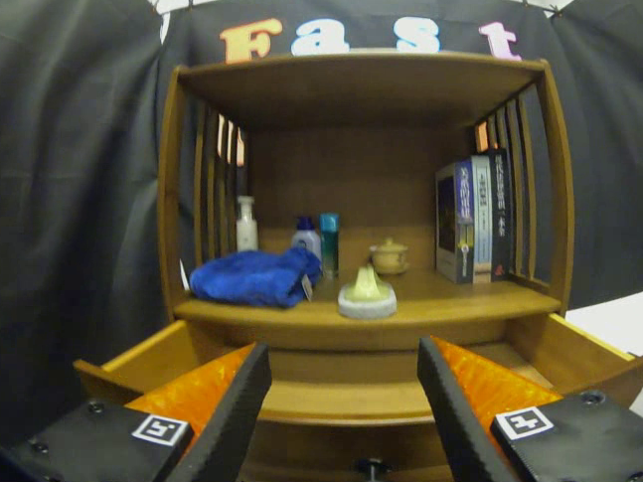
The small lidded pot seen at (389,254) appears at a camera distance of 65.5 cm.
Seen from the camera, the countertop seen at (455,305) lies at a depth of 42.6 cm.
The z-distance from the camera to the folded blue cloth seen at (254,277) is 45.7 cm.
